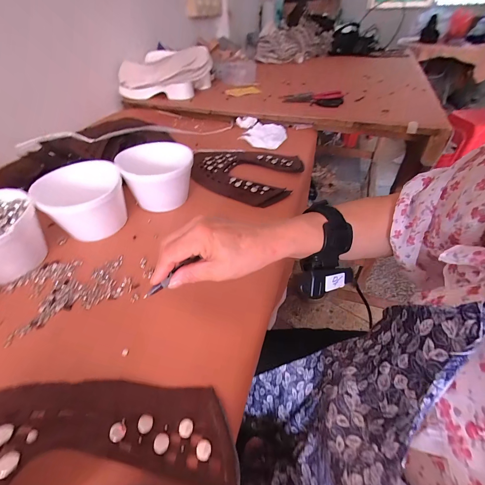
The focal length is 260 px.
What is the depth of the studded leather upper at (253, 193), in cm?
54.4
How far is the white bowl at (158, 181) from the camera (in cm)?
45.6
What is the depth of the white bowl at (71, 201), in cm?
40.3
